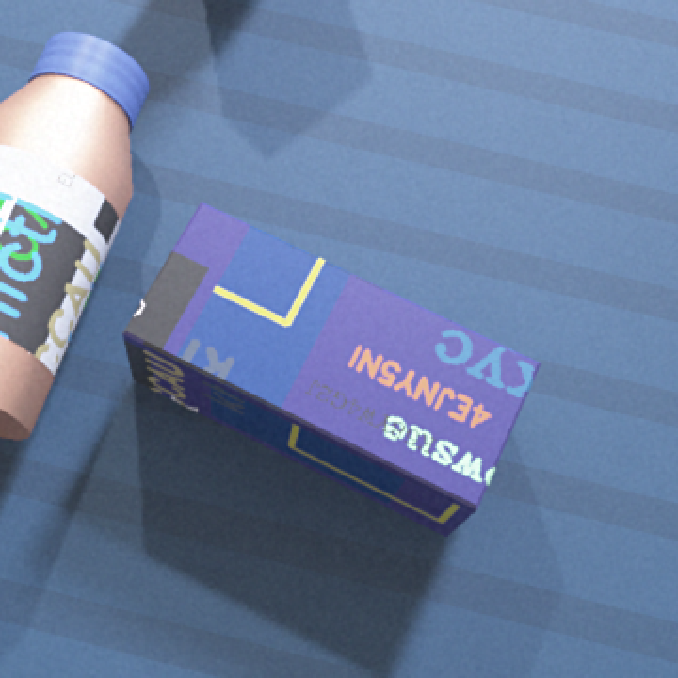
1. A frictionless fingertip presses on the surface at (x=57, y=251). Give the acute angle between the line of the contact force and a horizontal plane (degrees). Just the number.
46
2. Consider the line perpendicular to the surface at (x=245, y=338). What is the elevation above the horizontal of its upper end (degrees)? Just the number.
90
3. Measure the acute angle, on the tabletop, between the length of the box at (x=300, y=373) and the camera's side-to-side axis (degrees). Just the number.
25
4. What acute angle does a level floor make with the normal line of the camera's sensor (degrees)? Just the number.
69
